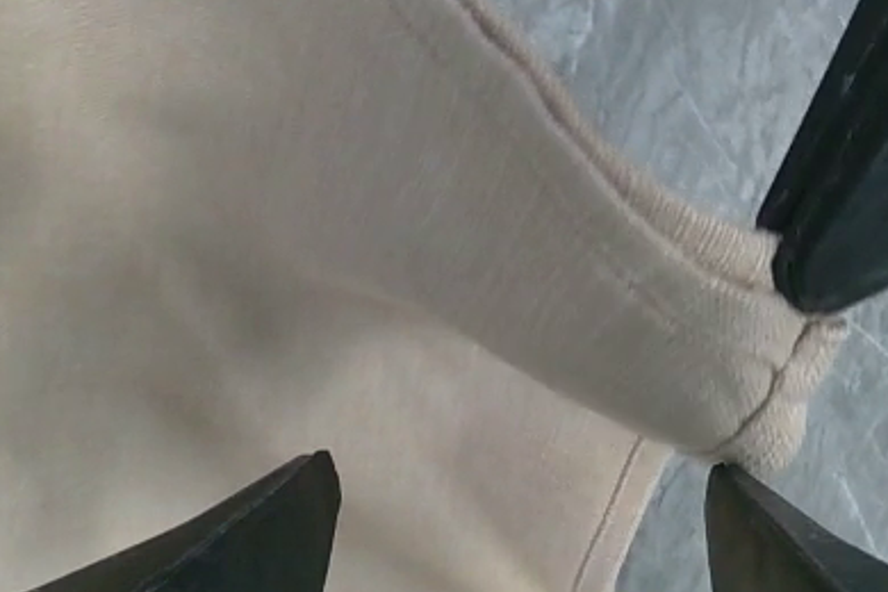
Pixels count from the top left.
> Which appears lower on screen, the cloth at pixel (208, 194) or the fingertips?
the fingertips
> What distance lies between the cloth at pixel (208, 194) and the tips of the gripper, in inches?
4.1 in
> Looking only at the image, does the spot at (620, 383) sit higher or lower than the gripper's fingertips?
higher
